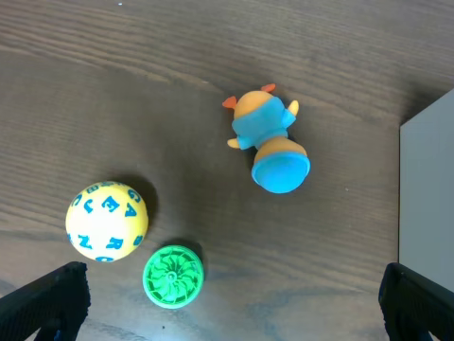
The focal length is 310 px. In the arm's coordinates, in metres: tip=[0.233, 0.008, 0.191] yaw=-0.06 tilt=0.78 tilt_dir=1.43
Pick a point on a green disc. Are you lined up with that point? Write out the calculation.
Green disc: pixel (174, 276)
Going straight down, the gripper lands at: (211, 274)
Error right in the picture ~ -0.031 m
Error up in the picture ~ -0.001 m
Picture right, in the arm's axes = (cos(yaw), sin(yaw)) = (cos(-0.06), sin(-0.06)) = (0.998, -0.060)
Picture up, in the arm's axes = (-sin(yaw), cos(yaw)) = (0.060, 0.998)
Move = error right * picture right + error up * picture up = -0.031 * (0.998, -0.060) + (-0.001) * (0.060, 0.998) = (-0.031, 0.001) m
Goal = tip + move = (0.233, 0.008) + (-0.031, 0.001) = (0.202, 0.009) m
Length of the move = sqrt((-0.031)**2 + 0.001**2) = 0.031 m
Lined up (within 0.02 m)? 0.031 >= 0.02, so no
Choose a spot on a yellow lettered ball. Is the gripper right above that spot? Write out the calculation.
Yellow lettered ball: pixel (107, 216)
Going straight down, the gripper lands at: (211, 274)
Error right in the picture ~ -0.082 m
Error up in the picture ~ 0.042 m
Picture right, in the arm's axes = (cos(yaw), sin(yaw)) = (cos(-0.06), sin(-0.06)) = (0.998, -0.060)
Picture up, in the arm's axes = (-sin(yaw), cos(yaw)) = (0.060, 0.998)
Move = error right * picture right + error up * picture up = -0.082 * (0.998, -0.060) + 0.042 * (0.060, 0.998) = (-0.079, 0.047) m
Goal = tip + move = (0.233, 0.008) + (-0.079, 0.047) = (0.154, 0.055) m
Length of the move = sqrt((-0.079)**2 + 0.047**2) = 0.092 m
Lined up (within 0.02 m)? 0.092 >= 0.02, so no
